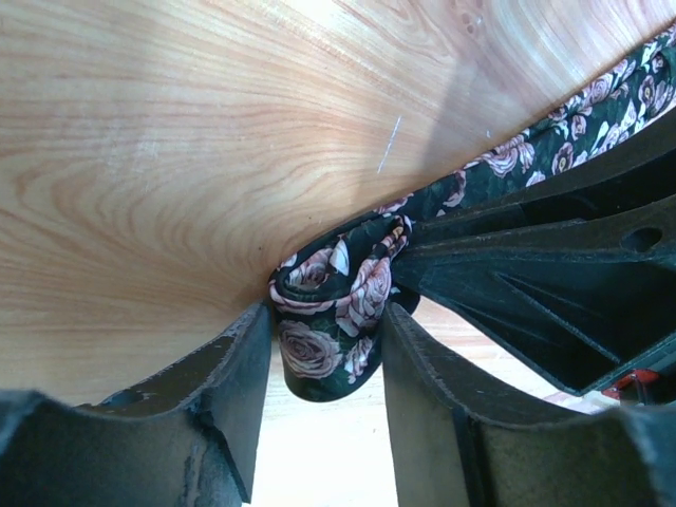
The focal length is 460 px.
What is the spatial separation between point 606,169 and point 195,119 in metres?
0.129

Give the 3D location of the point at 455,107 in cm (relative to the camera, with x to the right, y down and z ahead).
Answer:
(5.0, -6.3, 19.7)

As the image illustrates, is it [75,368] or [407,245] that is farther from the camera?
[407,245]

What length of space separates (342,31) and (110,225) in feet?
0.302

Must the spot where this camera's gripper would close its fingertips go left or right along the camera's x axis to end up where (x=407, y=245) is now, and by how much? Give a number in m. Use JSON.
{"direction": "right", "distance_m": 0.030}

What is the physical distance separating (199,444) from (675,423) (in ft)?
0.175

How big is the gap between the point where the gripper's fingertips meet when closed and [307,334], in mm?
12

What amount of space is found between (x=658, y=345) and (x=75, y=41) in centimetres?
17.2

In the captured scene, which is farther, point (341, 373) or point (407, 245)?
point (407, 245)

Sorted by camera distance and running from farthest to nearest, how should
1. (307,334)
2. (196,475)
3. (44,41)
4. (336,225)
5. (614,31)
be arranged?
(614,31) → (336,225) → (307,334) → (44,41) → (196,475)

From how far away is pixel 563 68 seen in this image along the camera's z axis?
9.95 inches

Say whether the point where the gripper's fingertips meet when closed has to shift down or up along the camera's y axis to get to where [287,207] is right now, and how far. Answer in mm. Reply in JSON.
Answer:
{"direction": "up", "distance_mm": 34}

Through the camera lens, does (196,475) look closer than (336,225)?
Yes

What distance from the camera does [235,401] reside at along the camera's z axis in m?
0.083

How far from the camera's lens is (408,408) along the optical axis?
0.096 m

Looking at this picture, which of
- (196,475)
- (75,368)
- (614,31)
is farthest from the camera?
(614,31)

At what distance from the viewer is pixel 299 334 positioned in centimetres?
14.1

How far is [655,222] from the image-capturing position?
0.404 ft

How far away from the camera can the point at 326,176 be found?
0.158 m

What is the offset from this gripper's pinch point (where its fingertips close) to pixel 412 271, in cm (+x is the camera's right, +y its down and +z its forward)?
(3.1, -1.2, 1.6)

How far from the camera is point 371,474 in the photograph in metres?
0.240

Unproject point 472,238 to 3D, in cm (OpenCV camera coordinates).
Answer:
(4.6, -0.5, 15.7)

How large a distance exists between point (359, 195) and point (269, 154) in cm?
4.4

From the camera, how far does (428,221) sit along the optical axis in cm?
18.3

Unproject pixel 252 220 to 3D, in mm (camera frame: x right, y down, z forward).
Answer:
(-27, -10, 143)

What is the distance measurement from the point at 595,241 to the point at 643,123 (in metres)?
0.262

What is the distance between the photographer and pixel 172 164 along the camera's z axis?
0.120m
